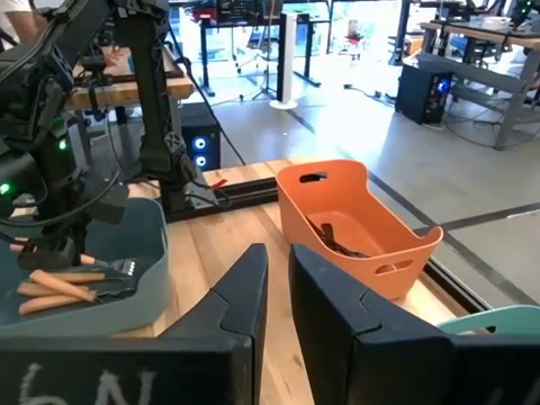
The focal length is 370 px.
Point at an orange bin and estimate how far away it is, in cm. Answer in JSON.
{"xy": [325, 196], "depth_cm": 73.9}
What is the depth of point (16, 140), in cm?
36.7
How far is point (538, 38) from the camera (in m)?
2.646
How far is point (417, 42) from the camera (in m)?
4.560
